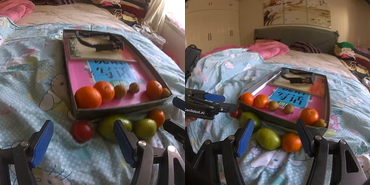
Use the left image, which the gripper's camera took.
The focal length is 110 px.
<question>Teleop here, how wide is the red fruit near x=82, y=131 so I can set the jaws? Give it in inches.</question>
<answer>Around 1.2 in, I'd say.</answer>
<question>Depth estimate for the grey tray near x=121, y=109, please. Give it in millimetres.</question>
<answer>The depth is 158 mm.</answer>
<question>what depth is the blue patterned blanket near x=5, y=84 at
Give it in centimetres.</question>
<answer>It's 17.7 cm away.</answer>
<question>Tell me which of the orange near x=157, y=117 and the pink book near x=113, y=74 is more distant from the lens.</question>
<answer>That's the pink book.</answer>
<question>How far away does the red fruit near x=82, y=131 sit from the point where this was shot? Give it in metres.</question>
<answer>I'd say 0.142 m.</answer>
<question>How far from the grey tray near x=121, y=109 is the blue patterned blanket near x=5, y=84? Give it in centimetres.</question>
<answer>About 21.8 cm, straight-line.</answer>
